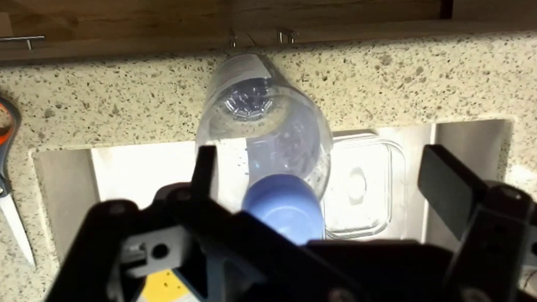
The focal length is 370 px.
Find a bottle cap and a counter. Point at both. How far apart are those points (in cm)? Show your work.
Bottle cap: at (284, 205), depth ≈ 14.0 cm
Counter: at (407, 79), depth ≈ 39.2 cm
Offset in the image plane ≈ 17.0 cm
Depth offset = 39.2 - 14.0 = 25.2 cm
Total distance = √(offset in the image plane² + depth offset²) = √(17.0² + 25.2²) = 30.4 cm
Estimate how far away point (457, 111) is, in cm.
40.8
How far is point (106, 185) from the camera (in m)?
0.540
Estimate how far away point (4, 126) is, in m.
0.373
